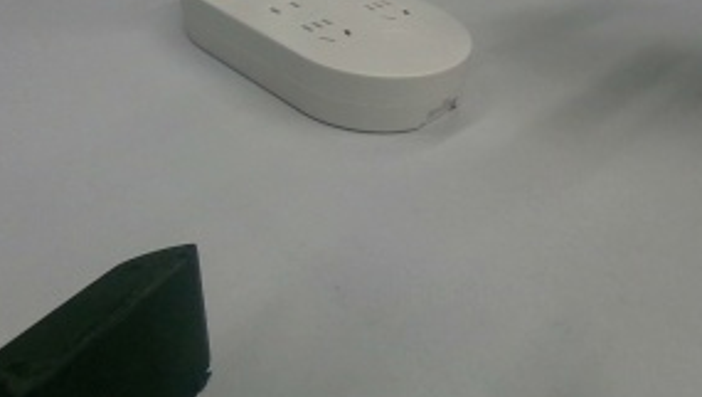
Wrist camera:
I'd like the distance from the camera to the spot at pixel x=134, y=309. Give it in centimeters.
Answer: 7 centimeters
camera to the spot at pixel x=30, y=277 distance pls
Give it in centimeters.
Answer: 19 centimeters
Estimate the camera's range to the spot at pixel x=365, y=329. Give it in centimeters.
Answer: 17 centimeters
Camera distance of the spot at pixel x=84, y=119, in centimeters?
Answer: 25 centimeters
quick q: the spot at pixel x=516, y=388 under 10 centimeters from the cam?
Answer: no
